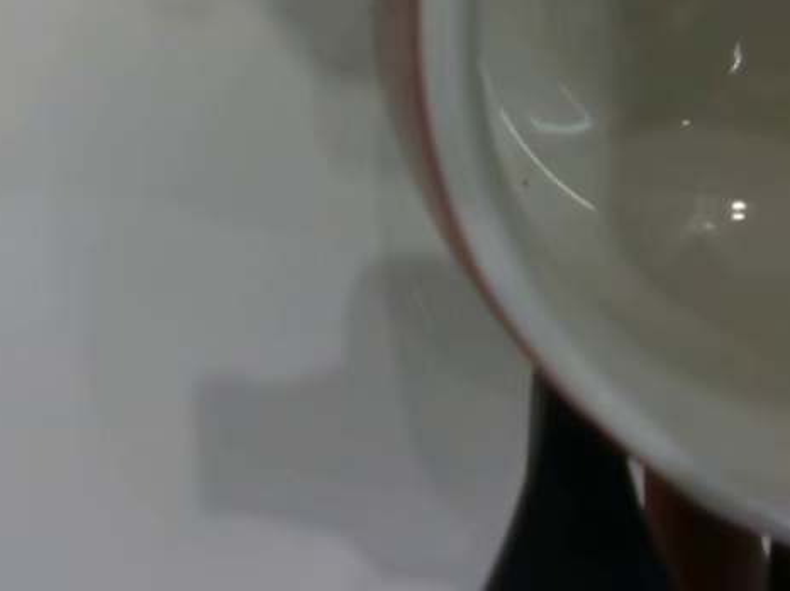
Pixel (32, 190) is 0 mm above the table.
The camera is 178 mm above the table.
